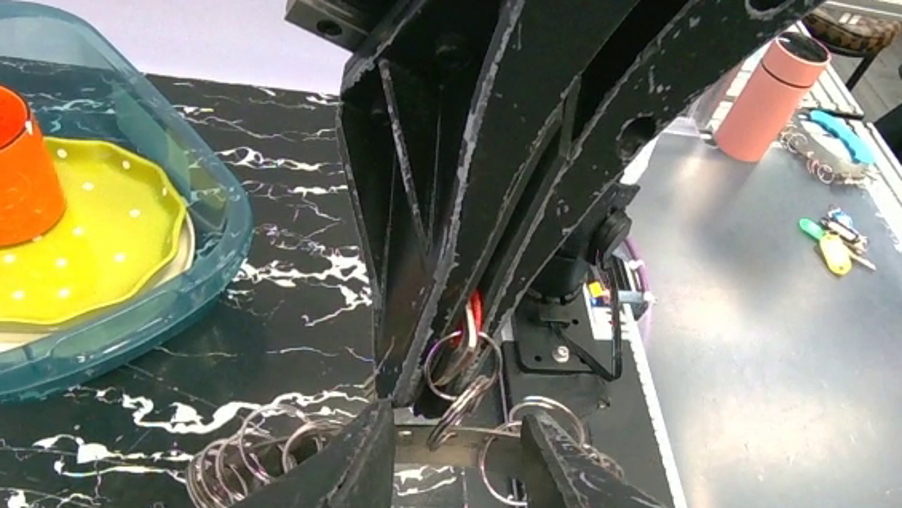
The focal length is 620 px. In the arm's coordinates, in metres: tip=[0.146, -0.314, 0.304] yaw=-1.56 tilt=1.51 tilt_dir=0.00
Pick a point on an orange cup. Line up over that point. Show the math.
Orange cup: at (10, 190)
Spot straight below the gripper: (463, 425)
Offset right in the picture ~ -0.291 m
Offset up in the picture ~ 0.266 m
Picture right, in the arm's axes = (cos(yaw), sin(yaw)) = (cos(-1.56), sin(-1.56)) = (0.011, -1.000)
Picture up, in the arm's axes = (-sin(yaw), cos(yaw)) = (1.000, 0.011)
Move = offset right * picture right + offset up * picture up = -0.291 * (0.011, -1.000) + 0.266 * (1.000, 0.011) = (0.263, 0.294) m
Target = tip + move = (0.146, -0.314) + (0.263, 0.294) = (0.409, -0.020) m
Length of the move = sqrt(0.263**2 + 0.294**2) = 0.394 m
Lined up before the move (within 0.02 m)? 0.394 >= 0.02, so no
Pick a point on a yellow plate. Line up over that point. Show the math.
Yellow plate: at (112, 242)
Spot straight below the gripper: (463, 425)
Offset right in the picture ~ -0.240 m
Offset up in the picture ~ 0.278 m
Picture right, in the arm's axes = (cos(yaw), sin(yaw)) = (cos(-1.56), sin(-1.56)) = (0.011, -1.000)
Picture up, in the arm's axes = (-sin(yaw), cos(yaw)) = (1.000, 0.011)
Move = offset right * picture right + offset up * picture up = -0.240 * (0.011, -1.000) + 0.278 * (1.000, 0.011) = (0.275, 0.243) m
Target = tip + move = (0.146, -0.314) + (0.275, 0.243) = (0.421, -0.071) m
Length of the move = sqrt(0.275**2 + 0.243**2) = 0.367 m
Lined up before the move (within 0.02 m)? 0.367 >= 0.02, so no
